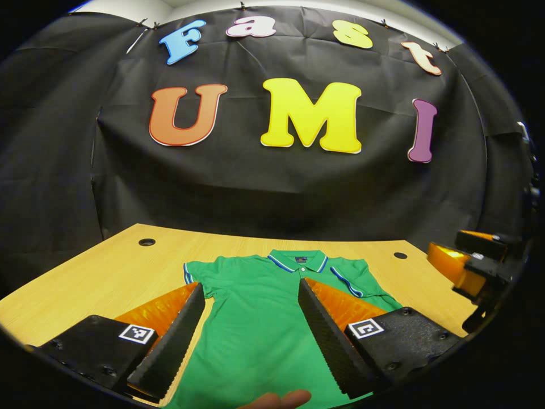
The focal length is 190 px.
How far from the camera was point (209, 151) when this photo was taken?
54.9cm

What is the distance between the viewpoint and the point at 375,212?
0.580m

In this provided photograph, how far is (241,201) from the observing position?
0.587 metres

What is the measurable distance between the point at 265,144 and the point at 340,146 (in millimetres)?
235

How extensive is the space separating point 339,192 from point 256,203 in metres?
0.274

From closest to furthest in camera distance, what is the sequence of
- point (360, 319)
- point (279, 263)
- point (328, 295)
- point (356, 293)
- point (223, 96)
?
point (360, 319)
point (328, 295)
point (356, 293)
point (279, 263)
point (223, 96)

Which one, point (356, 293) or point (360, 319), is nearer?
point (360, 319)

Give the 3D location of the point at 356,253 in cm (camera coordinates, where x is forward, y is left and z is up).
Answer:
(47.7, -25.0, -15.9)

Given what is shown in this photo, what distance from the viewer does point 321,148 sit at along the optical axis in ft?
1.742

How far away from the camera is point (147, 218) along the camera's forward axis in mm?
610

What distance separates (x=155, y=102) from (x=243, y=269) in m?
0.738

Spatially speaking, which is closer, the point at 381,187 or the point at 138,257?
the point at 138,257

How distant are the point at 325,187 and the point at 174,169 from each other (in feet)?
1.702

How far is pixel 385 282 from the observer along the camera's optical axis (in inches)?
12.80

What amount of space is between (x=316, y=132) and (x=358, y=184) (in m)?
0.233

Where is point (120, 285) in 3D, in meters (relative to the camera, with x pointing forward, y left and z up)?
(0.241, 0.313, -0.192)

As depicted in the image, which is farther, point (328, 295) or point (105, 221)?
point (105, 221)

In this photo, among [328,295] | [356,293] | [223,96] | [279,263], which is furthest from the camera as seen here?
[223,96]

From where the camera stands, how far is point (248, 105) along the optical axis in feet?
1.689

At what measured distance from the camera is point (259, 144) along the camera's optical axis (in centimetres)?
54.1

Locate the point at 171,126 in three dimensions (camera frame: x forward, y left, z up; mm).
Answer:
(523, 353, 320)

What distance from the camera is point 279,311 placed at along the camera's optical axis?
0.263 m

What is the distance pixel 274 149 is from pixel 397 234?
1.950ft
